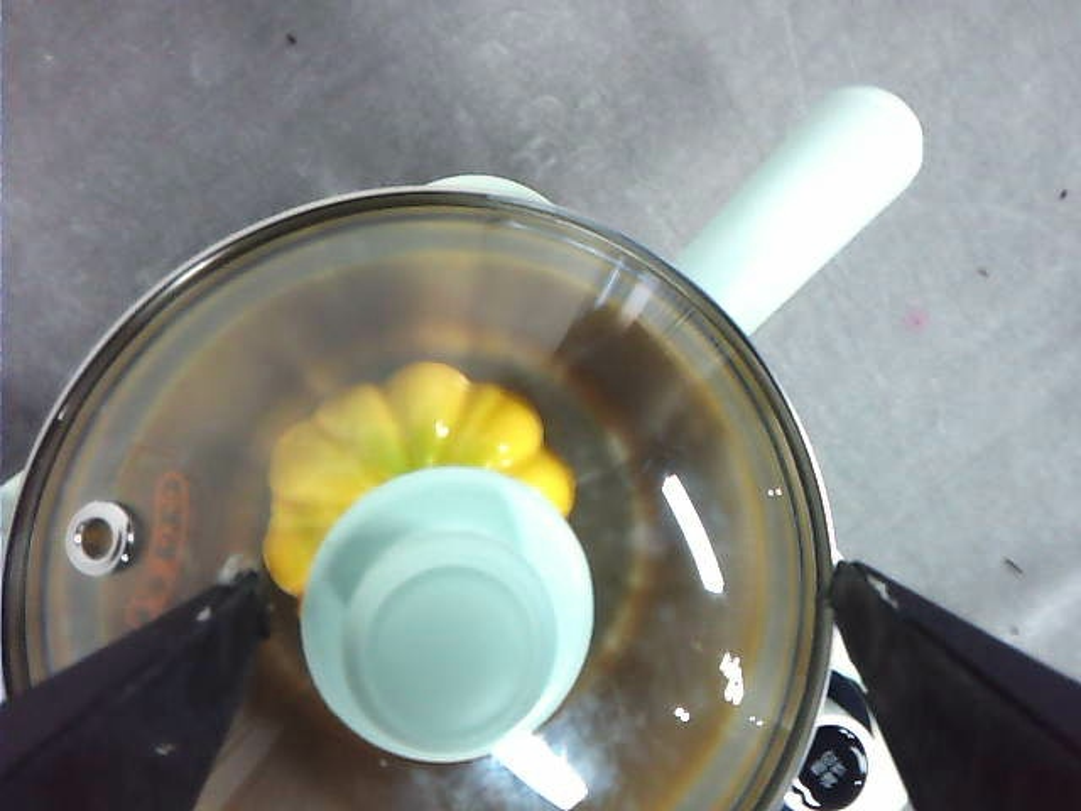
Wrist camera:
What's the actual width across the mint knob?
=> About 0.045 meters across.
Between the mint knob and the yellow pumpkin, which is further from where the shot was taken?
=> I think the yellow pumpkin.
